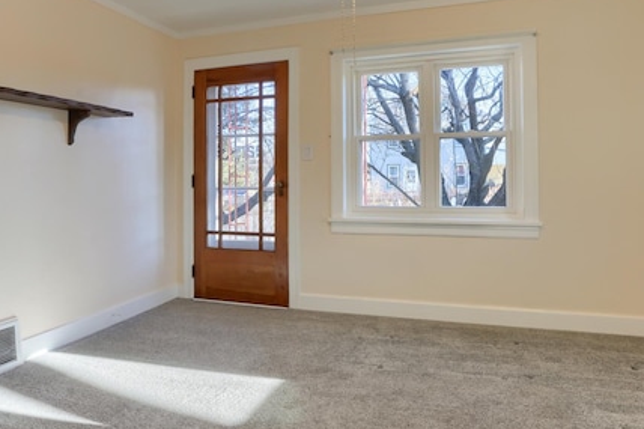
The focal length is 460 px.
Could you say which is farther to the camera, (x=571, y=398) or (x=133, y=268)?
(x=133, y=268)

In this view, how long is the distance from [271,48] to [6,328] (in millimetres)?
2673

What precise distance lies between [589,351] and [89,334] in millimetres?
3196

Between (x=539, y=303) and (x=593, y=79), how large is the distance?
1.56 meters

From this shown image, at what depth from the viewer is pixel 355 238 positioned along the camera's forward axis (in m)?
3.65

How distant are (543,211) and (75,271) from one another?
10.6ft

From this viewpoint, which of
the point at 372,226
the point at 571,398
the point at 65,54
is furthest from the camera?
the point at 372,226

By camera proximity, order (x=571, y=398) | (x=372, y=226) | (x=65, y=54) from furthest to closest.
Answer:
(x=372, y=226)
(x=65, y=54)
(x=571, y=398)

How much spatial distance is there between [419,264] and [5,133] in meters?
2.83

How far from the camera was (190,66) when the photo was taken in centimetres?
397

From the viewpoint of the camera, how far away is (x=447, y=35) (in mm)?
3322

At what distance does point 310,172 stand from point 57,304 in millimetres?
1995

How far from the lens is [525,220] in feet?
10.7

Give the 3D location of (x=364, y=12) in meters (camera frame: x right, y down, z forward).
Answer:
(0.33, -1.57, 3.47)

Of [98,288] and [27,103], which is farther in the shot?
[98,288]

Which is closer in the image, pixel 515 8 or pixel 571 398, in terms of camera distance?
pixel 571 398

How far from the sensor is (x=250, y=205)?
3907 millimetres

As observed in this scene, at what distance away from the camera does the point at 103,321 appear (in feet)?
10.9

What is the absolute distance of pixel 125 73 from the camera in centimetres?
344

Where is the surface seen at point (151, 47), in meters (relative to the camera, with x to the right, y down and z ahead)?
(-1.43, -1.40, 3.71)

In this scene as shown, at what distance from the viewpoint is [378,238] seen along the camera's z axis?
142 inches

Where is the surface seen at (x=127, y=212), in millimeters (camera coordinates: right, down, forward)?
(-1522, -19, 3560)

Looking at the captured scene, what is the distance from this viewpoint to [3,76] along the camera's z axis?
2.51 metres
